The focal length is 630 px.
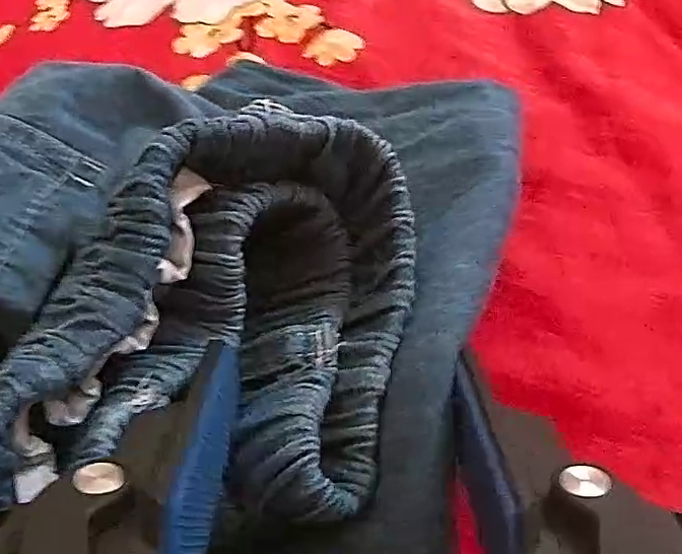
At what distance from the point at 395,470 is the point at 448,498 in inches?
0.45

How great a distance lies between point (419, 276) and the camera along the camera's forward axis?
0.455 feet

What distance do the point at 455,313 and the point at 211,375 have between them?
0.054 m

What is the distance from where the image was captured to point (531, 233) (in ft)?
0.595

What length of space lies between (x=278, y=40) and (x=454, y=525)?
0.686 ft

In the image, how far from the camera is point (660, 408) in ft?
0.472

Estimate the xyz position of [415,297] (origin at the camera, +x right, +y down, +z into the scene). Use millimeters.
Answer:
(16, 5, 135)

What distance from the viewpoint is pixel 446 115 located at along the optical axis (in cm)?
17.4

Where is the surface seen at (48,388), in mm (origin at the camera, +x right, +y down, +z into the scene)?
(-55, 22, 108)

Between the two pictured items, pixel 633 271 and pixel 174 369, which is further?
pixel 633 271

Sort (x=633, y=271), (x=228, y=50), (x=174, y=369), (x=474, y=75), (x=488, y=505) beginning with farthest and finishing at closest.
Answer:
(x=228, y=50)
(x=474, y=75)
(x=633, y=271)
(x=174, y=369)
(x=488, y=505)

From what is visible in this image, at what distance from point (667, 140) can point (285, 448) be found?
0.552ft

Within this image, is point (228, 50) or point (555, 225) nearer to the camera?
point (555, 225)

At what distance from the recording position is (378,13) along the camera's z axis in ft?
0.825

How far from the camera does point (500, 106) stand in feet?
0.579

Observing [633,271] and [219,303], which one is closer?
[219,303]

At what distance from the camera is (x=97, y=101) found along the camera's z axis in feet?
0.555

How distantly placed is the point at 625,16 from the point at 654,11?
0.016 meters

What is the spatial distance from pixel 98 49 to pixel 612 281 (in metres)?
0.248

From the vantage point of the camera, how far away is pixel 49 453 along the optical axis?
11.2 cm

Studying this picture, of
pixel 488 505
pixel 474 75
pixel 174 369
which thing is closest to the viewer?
pixel 488 505

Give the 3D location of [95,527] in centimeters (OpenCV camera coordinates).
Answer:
(-3.1, 3.3, 7.2)

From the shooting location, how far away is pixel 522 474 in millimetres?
83
